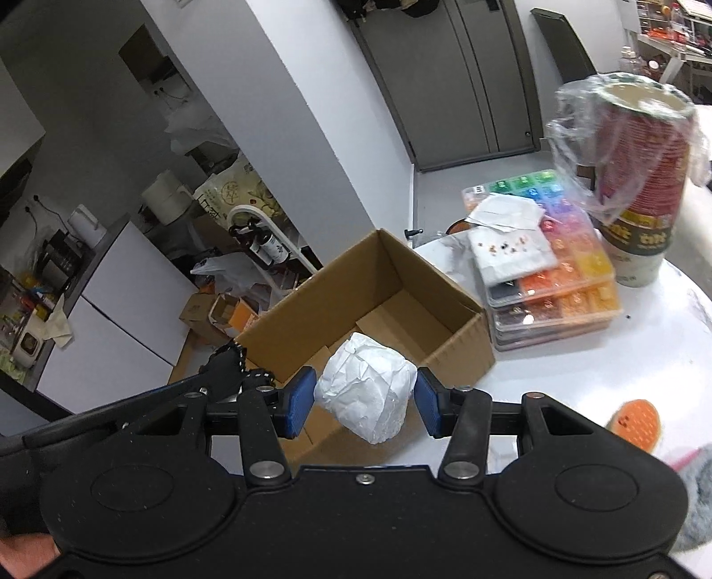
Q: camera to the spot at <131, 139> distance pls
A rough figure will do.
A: 62 in.
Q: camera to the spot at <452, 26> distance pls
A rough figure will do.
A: 45 in.
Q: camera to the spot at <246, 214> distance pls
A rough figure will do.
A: 40 in.
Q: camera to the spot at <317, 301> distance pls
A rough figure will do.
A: 14 in.
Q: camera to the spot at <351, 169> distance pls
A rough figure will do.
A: 37 in.
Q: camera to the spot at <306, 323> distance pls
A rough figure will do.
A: 14 in.
